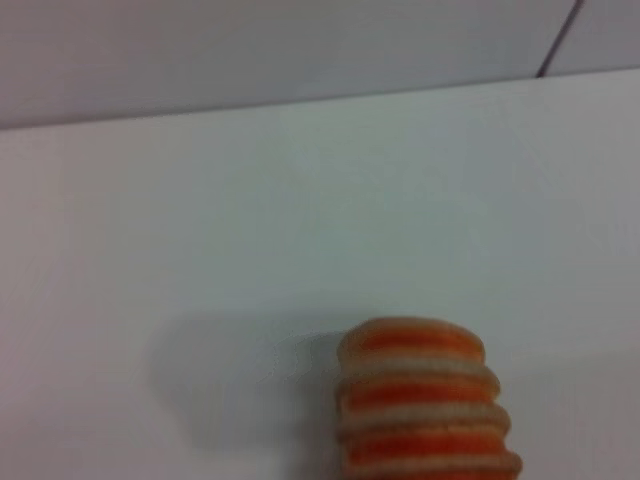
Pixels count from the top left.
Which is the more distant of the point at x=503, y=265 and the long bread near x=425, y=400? The point at x=503, y=265 is farther.
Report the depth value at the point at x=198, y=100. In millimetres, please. Roughly 332 millimetres from the viewpoint.
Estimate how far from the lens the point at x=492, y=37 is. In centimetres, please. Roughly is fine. 33 centimetres, roughly.
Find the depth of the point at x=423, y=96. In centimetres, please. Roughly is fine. 35 centimetres.
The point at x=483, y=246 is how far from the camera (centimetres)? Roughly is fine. 30 centimetres, roughly.
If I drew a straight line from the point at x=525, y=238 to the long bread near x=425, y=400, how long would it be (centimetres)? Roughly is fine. Looks like 13 centimetres.
